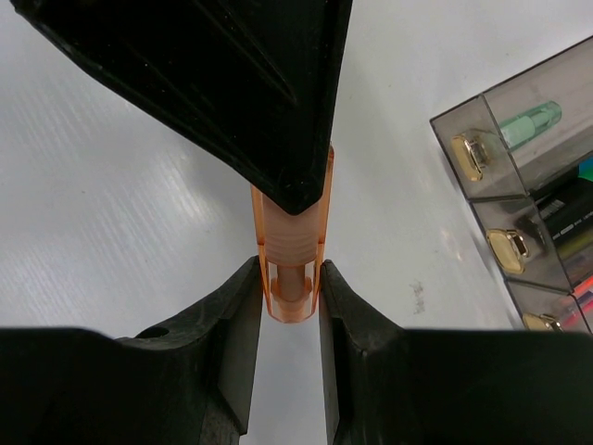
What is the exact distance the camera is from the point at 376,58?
0.298 metres

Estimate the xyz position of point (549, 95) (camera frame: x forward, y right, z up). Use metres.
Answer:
(0.334, 0.228, 0.115)

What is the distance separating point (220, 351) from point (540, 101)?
375 mm

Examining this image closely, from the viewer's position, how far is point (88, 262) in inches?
9.94

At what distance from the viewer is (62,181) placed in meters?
0.249

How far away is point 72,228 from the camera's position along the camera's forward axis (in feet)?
0.822

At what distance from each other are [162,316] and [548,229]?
0.325 m

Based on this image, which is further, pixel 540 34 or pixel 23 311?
pixel 540 34

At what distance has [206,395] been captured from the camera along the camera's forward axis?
6.5 cm

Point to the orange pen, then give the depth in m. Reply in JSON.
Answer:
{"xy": [292, 232], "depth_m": 0.125}

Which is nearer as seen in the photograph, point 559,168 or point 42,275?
point 42,275

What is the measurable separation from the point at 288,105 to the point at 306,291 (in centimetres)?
7.7

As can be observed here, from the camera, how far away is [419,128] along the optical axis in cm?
30.6

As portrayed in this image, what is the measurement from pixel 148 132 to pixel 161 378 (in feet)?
0.806

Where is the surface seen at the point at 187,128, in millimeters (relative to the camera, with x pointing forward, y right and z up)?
(84, -27, 21)

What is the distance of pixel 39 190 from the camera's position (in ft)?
0.807

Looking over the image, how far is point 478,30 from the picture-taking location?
0.318 metres

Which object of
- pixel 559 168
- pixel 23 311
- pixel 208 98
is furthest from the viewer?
pixel 559 168
